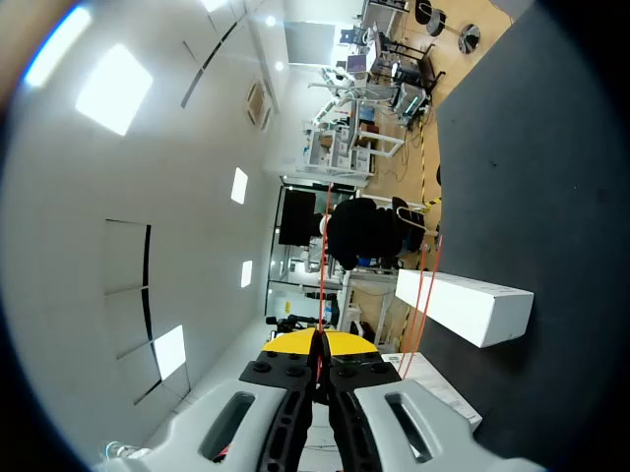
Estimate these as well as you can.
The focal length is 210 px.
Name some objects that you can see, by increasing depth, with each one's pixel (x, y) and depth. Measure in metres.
- white cardboard box: [420, 371], 0.344 m
- white desk: [385, 284], 1.933 m
- computer monitor: [298, 207], 2.195 m
- white desk: [397, 143], 2.614 m

